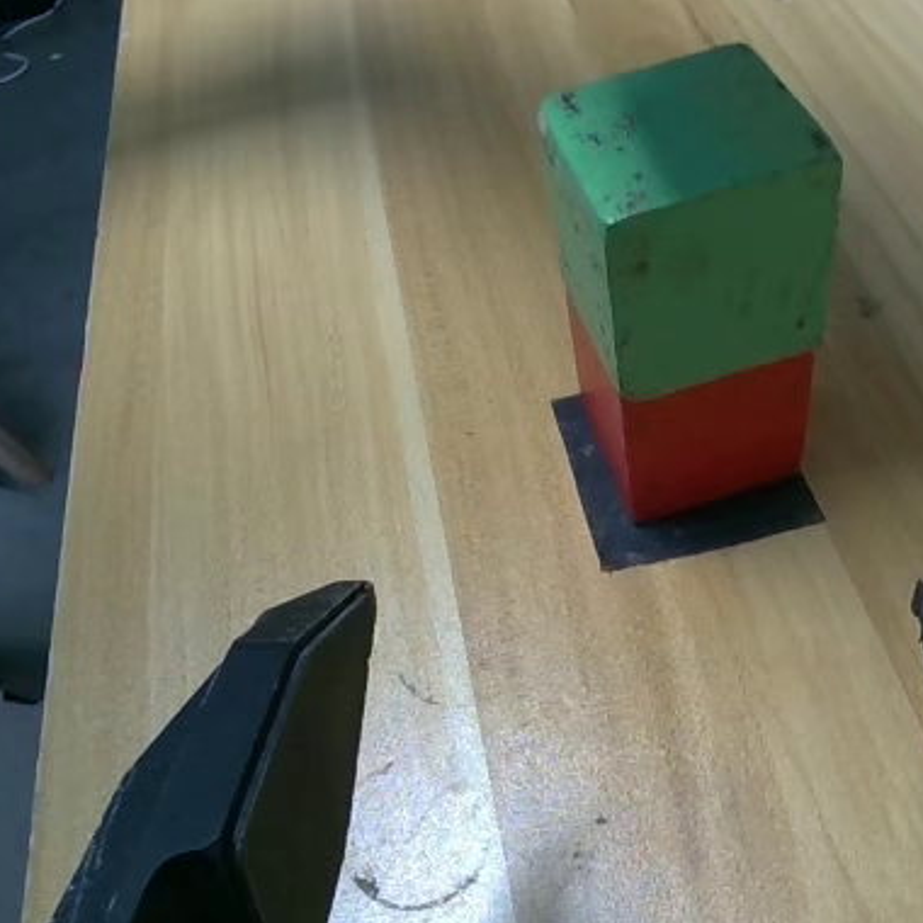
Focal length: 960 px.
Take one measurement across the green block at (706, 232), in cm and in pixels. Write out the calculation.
Physical size ≈ 5.6 cm
Endpoints: (661, 66), (743, 368)
Size in pixels = √((743 − 661)² + (368 − 66)²) = 313 px
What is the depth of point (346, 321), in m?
0.265
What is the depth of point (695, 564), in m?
0.204
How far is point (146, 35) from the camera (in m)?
0.383
